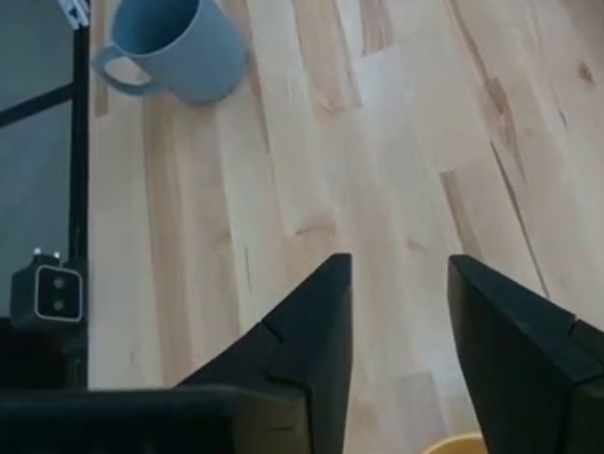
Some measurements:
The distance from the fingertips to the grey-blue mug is 43.2 centimetres.
